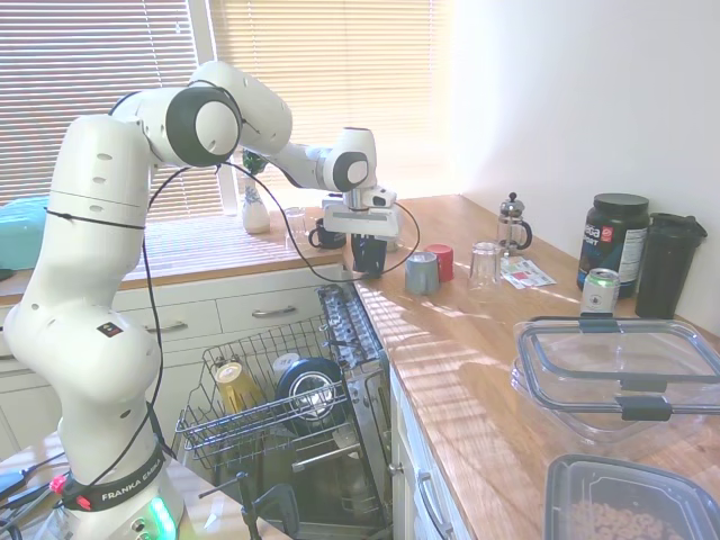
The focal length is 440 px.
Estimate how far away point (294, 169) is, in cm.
96.2
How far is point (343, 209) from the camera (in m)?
1.075
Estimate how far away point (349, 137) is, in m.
0.952
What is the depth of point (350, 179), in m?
0.930
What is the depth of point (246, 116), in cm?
68.0
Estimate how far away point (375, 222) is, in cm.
105.7
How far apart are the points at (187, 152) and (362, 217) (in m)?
0.551
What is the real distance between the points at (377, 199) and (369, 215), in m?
0.057
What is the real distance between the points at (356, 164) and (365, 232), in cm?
19.9
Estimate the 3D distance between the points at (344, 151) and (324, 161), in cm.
4.8
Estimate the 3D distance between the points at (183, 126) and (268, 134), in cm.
19.7
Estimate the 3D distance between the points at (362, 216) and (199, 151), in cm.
54.4
